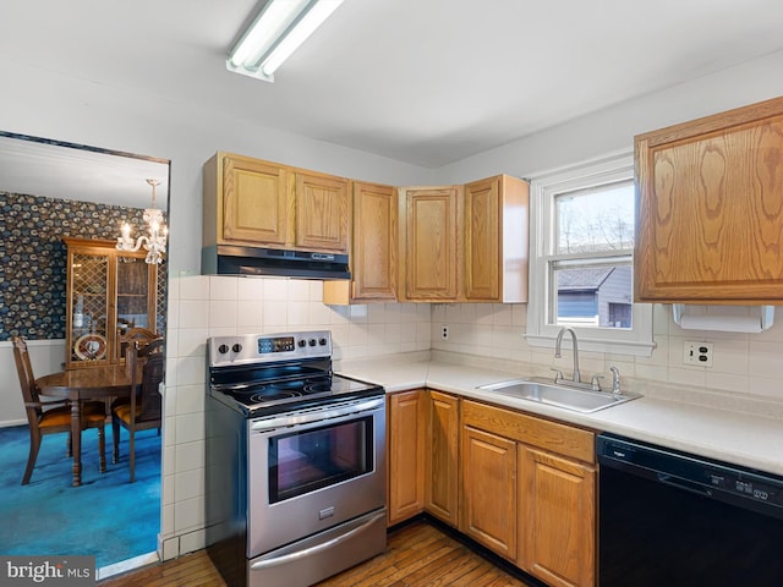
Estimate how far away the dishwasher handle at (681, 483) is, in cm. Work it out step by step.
Edge pixels: (657, 477), (711, 492)
True size ≈ 20.0 cm
Size in pixels = √((711 − 657)² + (492 − 477)²) = 56 px
Focal length ≈ 430 px
Distance from the camera = focal length × true size ÷ size in pixels = 430 × 20.0 ÷ 56 = 153.6 cm
